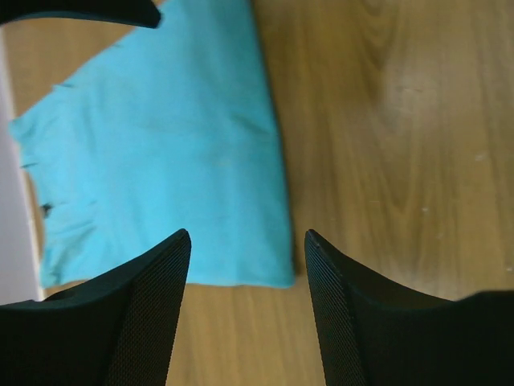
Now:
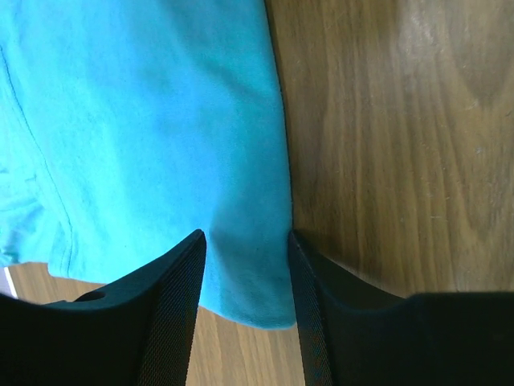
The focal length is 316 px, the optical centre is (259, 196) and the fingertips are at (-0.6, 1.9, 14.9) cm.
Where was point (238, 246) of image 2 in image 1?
[254, 232]
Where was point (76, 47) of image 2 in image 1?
[140, 107]
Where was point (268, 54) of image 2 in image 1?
[269, 105]
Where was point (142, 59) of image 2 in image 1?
[187, 113]
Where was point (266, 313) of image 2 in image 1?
[271, 276]
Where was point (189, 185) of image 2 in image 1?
[218, 196]
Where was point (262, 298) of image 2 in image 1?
[271, 266]
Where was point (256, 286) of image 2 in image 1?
[267, 258]
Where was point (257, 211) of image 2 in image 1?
[265, 210]
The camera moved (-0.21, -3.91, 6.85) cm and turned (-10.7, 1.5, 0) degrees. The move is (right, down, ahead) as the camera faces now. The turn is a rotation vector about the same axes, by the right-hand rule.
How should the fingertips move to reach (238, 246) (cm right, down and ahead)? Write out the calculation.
In image 1: (254, 232)
Lens distortion: small
Without the rotation = (254, 232) rotated by (10.7, -1.5, 0) degrees = (246, 173)
Disparity in y = 173 − 246 = -73 px
Pixels from centre = 173 − 196 = -23 px
Depth = (focal length × move down − pixels from centre × move ahead) ÷ disparity = (316 × (-3.91) − (-23) × 6.85) ÷ (-73) = (-1235.56 − (-157.55)) ÷ (-73) = -1078.01 ÷ (-73) = 14.8 cm
Right of the camera = (x − centre x) × depth ÷ focal length = (238 − 259) × 14.8 ÷ 316 = -1.0 cm
Down from the camera = (y − centre y) × depth ÷ focal length = (246 − 196) × 14.8 ÷ 316 = 2.3 cm
Offset = (right, down, depth) − fingertips = (-1.0, 2.3, 14.8) − (-0.6, 1.9, 14.9) = (-0.4, 0.4, -0.1) cm
Between the fingers? yes
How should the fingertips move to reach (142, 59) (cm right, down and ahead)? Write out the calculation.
In image 1: (187, 113)
Lens distortion: small
Without the rotation = (187, 113) rotated by (10.7, -1.5, 0) degrees = (173, 45)
Disparity in x = 173 − 142 = 31 px
Pixels from centre = 173 − 259 = -86 px
Depth = (focal length × move right − pixels from centre × move ahead) ÷ disparity = (316 × (-0.21) − (-86) × 6.85) ÷ 31 = (-66.36 − (-589.1)) ÷ 31 = 522.74 ÷ 31 = 16.9 cm
Right of the camera = (x − centre x) × depth ÷ focal length = (142 − 259) × 16.9 ÷ 316 = -6.3 cm
Down from the camera = (y − centre y) × depth ÷ focal length = (59 − 196) × 16.9 ÷ 316 = -7.3 cm
Offset = (right, down, depth) − fingertips = (-6.3, -7.3, 16.9) − (-0.6, 1.9, 14.9) = (-5.7, -9.2, 2.0) cm
Between the fingers? no
